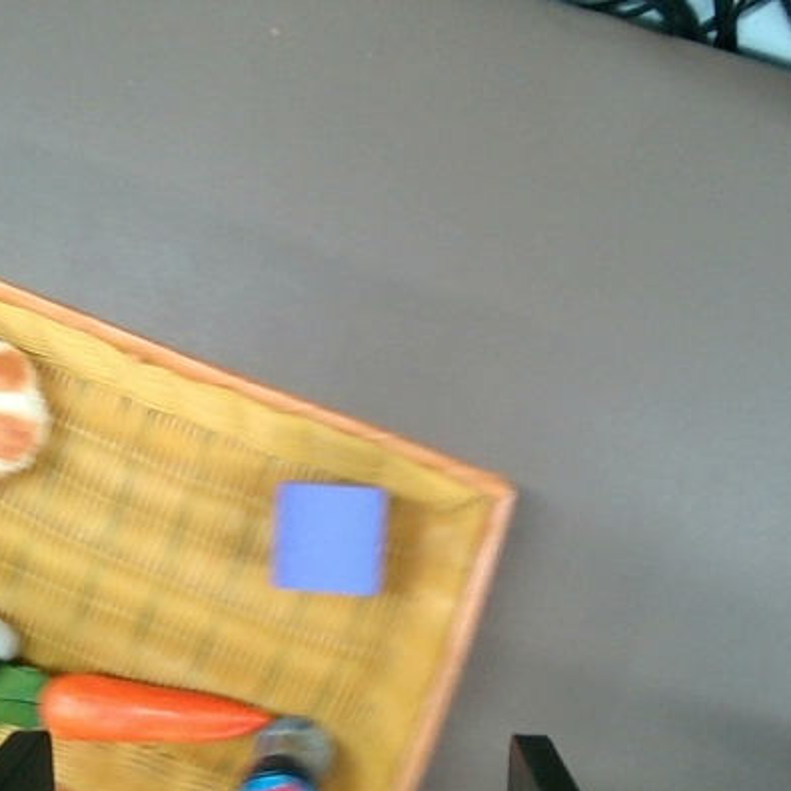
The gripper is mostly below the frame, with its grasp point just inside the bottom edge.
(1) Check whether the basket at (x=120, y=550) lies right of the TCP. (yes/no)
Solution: no
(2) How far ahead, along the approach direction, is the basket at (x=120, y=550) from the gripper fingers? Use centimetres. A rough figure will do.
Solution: Close to 35 cm.
